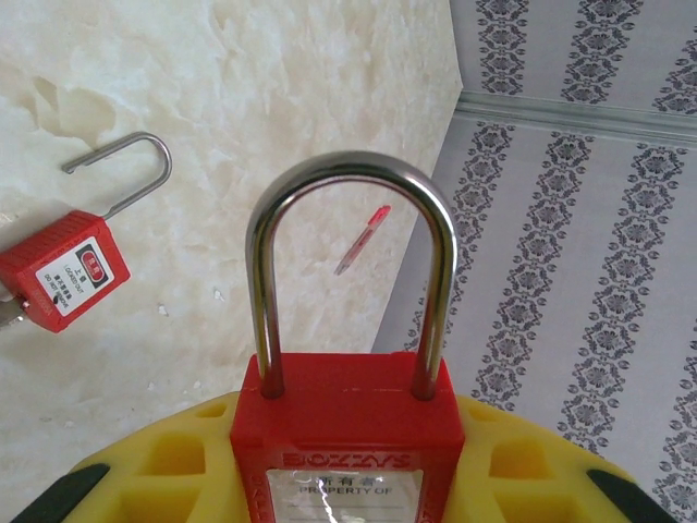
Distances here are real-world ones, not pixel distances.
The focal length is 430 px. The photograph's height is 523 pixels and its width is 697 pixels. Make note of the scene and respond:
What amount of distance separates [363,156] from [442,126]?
73.7cm

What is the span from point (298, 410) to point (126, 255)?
0.681 ft

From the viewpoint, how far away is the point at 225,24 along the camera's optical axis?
0.859 feet

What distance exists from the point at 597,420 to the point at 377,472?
71.3 centimetres

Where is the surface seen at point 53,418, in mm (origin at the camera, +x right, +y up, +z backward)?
(-156, -84, -230)

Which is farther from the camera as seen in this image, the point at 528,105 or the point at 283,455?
the point at 528,105

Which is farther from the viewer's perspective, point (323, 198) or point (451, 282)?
point (323, 198)

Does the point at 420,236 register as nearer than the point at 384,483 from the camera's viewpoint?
No

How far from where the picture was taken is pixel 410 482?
74mm

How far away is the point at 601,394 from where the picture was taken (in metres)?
0.646

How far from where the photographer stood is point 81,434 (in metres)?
0.248

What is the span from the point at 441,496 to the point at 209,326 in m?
0.279

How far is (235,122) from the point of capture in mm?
293

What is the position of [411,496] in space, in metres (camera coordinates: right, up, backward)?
(0.012, -0.041, -0.076)

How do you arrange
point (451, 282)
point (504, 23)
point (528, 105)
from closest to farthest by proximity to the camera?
1. point (451, 282)
2. point (504, 23)
3. point (528, 105)

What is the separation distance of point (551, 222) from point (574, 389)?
275 millimetres

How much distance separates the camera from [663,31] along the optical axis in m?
0.545

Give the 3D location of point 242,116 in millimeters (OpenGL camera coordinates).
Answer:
(-69, 103, -297)

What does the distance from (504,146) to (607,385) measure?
437mm

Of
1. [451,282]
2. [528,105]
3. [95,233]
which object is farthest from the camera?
[528,105]

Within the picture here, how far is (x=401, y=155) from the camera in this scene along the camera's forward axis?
59.4 centimetres

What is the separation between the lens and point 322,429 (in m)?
0.071

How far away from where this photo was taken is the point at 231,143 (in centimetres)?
29.5
